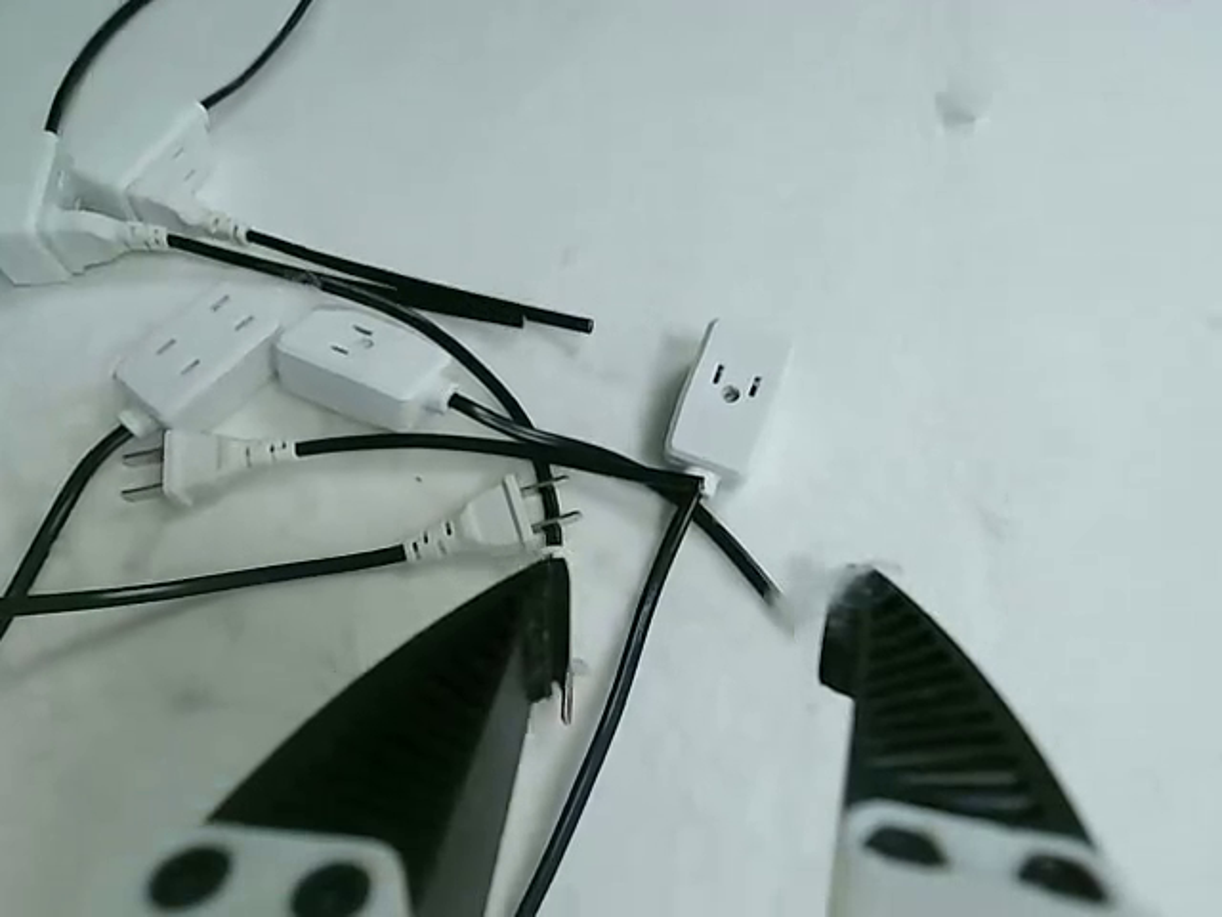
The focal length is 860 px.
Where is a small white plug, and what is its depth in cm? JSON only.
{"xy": [201, 463], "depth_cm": 26.1}
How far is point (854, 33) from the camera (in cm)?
36.9
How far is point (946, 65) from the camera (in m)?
0.361
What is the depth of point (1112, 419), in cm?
28.9
